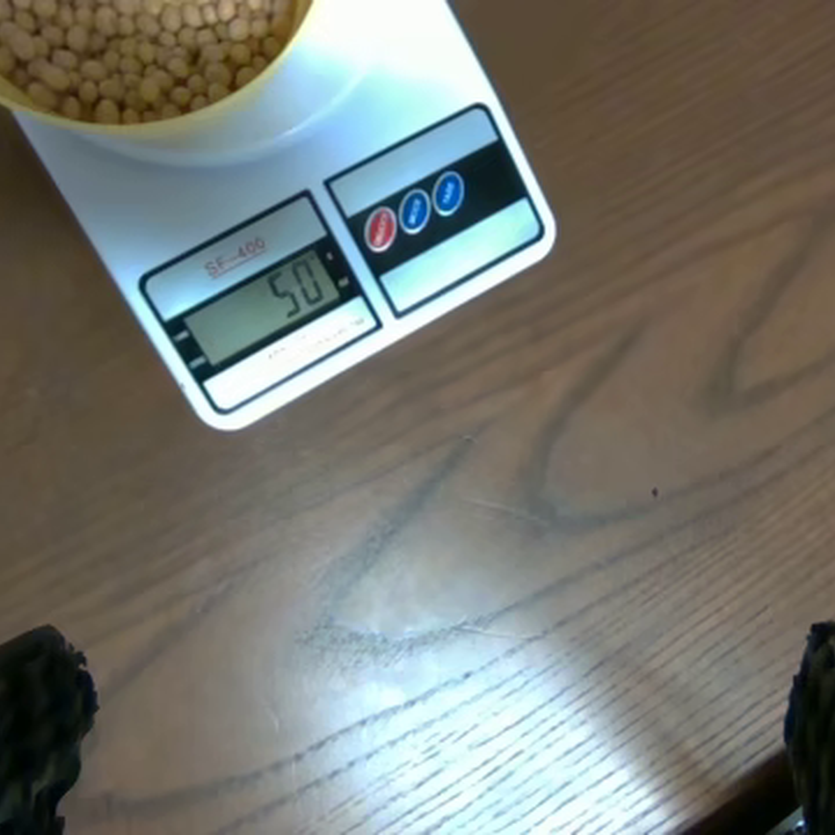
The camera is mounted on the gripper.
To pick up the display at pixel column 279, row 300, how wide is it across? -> roughly 0.019m
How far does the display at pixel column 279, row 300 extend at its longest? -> roughly 0.051m
